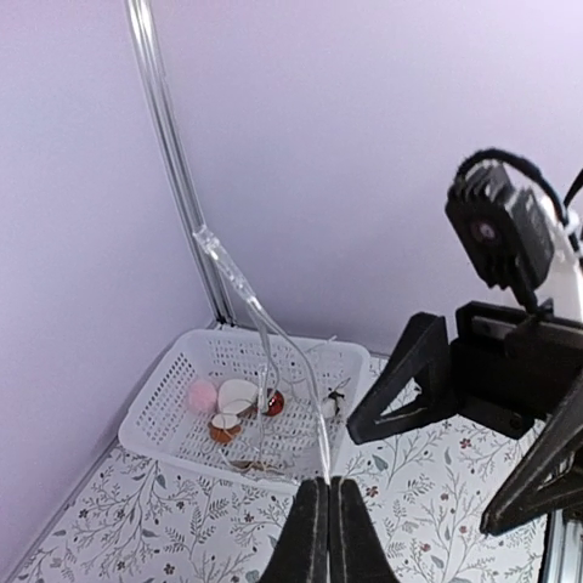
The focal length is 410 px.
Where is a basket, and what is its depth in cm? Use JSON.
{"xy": [162, 430], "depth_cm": 62.0}
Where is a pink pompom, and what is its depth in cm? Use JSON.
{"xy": [202, 394], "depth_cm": 67.8}
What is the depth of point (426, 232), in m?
0.642
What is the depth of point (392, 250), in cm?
68.7
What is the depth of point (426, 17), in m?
0.453
